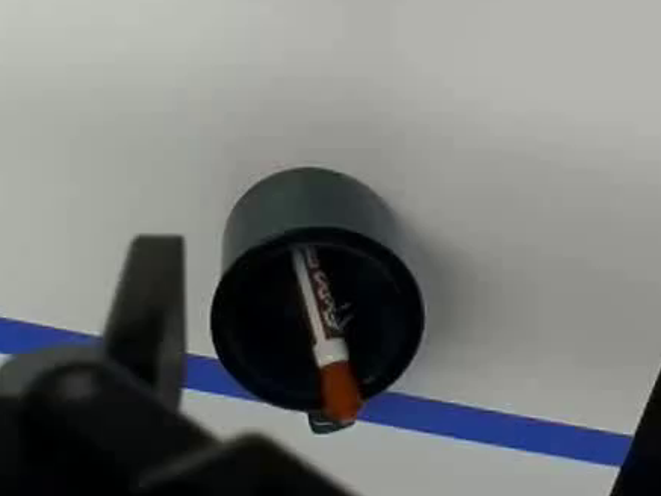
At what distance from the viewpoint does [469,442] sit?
69.0 cm

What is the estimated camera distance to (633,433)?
696mm

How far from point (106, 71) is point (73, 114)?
3.0 cm

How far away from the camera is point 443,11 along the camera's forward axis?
1.882ft

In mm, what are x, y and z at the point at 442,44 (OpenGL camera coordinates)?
(58, 107, -581)

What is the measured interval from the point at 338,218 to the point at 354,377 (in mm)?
81

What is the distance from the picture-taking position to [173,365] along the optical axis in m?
0.140

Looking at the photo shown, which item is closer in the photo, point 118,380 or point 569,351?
point 118,380

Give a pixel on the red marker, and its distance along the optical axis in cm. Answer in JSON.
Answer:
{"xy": [327, 334], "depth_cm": 55.8}

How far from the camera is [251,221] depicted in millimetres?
565

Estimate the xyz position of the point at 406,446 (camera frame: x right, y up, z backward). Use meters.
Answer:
(0.045, -0.119, -0.689)

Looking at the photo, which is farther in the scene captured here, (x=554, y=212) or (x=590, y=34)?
(x=554, y=212)

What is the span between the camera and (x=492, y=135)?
1.991 ft

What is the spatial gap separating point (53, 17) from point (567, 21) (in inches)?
10.55

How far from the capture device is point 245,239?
54.2cm

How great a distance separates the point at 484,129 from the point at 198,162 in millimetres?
157

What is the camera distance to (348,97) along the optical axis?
59.1 cm

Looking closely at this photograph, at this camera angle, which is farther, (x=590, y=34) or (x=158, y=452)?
(x=590, y=34)
